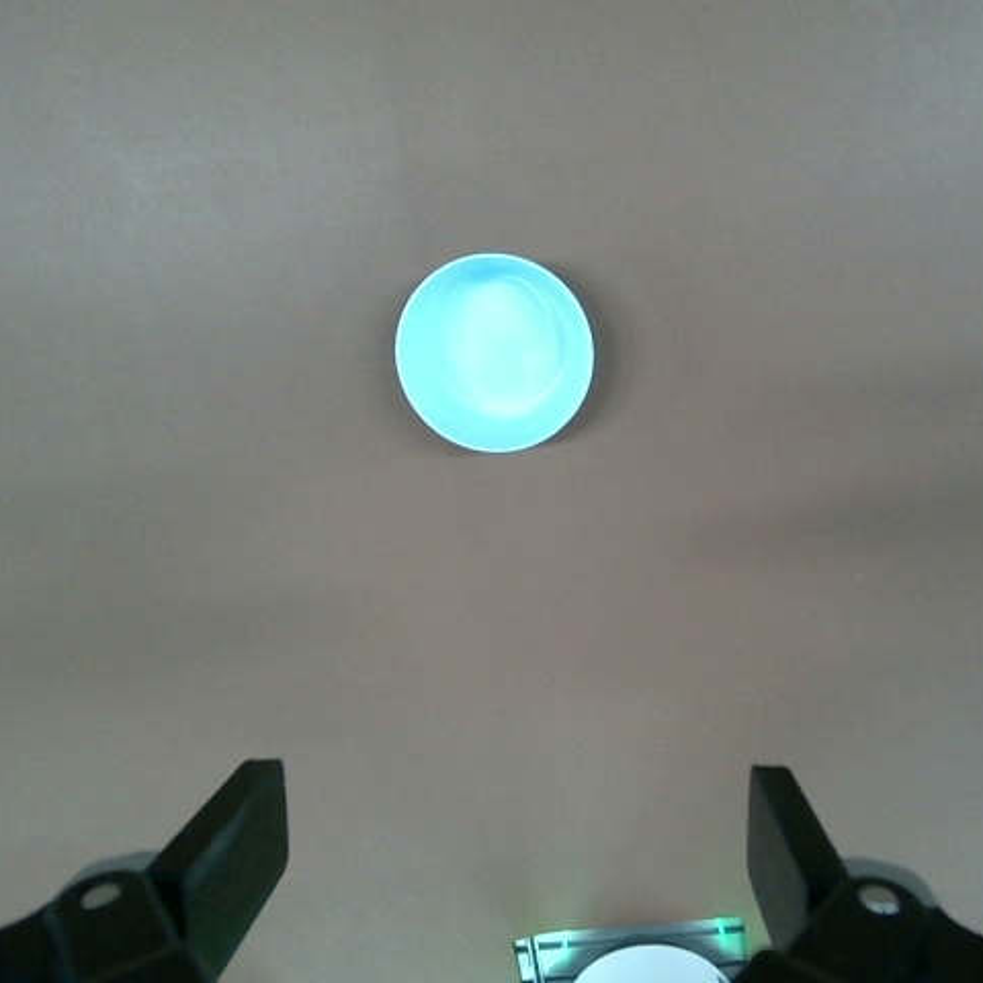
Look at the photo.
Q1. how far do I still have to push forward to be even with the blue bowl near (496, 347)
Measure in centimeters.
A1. Around 37 cm.

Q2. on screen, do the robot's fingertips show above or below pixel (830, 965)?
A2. Above.

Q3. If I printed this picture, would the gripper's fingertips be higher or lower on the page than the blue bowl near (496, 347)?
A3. Lower.

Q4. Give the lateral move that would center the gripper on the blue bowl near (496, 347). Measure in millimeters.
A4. 38 mm to the left.

